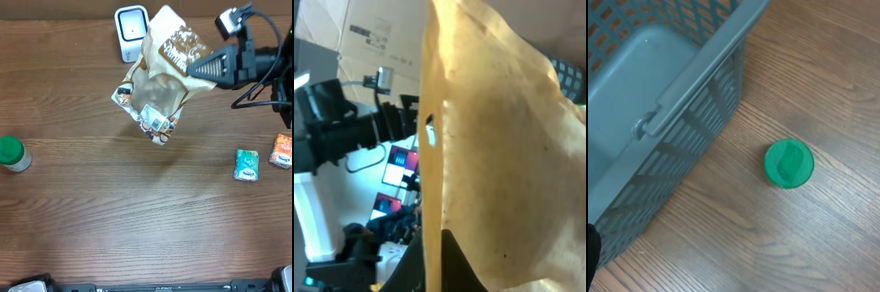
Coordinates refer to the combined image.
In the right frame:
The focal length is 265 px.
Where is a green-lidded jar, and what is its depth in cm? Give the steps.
Position in the image: (789, 163)
Endpoints: (763, 163), (814, 163)
Size in pixels = 814 − 763 = 51 px
Physical size ≈ 6.7 cm
Depth = focal length × physical size ÷ size in pixels = 265 × 6.7 ÷ 51 = 34.8 cm
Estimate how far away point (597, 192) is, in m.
0.182
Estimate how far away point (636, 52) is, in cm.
45.1
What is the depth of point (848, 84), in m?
0.443
